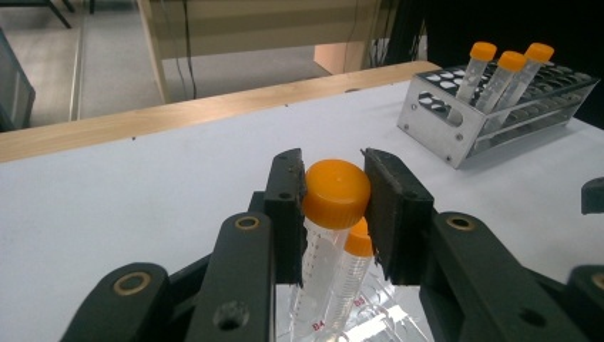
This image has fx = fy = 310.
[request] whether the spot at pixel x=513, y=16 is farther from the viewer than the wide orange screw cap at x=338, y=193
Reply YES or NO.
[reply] YES
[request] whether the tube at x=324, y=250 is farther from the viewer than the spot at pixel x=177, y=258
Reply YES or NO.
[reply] NO
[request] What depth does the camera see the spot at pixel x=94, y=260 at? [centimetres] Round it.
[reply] Its depth is about 24 cm.
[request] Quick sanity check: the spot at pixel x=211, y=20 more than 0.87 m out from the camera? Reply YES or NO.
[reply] YES
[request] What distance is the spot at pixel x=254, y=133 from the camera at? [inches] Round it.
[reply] Somewhere near 15 in.
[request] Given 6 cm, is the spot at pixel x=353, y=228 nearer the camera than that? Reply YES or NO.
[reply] NO
